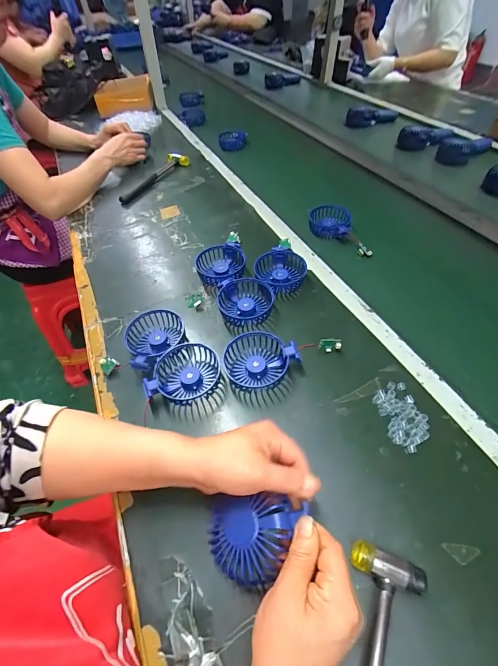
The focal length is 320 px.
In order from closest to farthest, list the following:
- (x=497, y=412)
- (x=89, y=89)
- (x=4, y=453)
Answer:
(x=4, y=453)
(x=497, y=412)
(x=89, y=89)

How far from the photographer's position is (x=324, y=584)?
0.246 meters

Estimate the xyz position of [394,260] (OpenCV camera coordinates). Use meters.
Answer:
(0.379, -0.190, 0.831)

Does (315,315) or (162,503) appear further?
(315,315)

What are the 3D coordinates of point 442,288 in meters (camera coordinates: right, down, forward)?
(0.454, -0.105, 0.746)

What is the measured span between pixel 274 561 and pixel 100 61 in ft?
5.162

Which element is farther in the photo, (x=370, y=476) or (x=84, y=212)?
(x=84, y=212)

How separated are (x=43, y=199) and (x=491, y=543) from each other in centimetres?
91.7

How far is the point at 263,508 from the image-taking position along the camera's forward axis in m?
0.297

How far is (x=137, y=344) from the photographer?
0.492m

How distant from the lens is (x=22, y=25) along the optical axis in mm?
1451

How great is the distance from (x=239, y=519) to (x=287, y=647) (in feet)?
0.307

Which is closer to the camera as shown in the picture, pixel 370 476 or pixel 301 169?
pixel 370 476

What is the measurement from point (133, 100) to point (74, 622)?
1.308 meters

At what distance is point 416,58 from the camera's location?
124.1 cm

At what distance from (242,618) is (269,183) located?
116.6cm

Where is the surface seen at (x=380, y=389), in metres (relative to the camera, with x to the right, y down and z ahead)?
(0.172, 0.074, 0.416)

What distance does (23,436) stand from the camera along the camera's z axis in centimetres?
29.1

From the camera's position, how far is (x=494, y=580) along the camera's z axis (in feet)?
0.972

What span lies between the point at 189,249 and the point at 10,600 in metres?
0.548

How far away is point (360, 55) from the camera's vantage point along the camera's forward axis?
52.45 inches

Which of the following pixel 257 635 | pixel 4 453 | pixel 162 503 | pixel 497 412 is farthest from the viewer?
pixel 497 412

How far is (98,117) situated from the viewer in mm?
1063
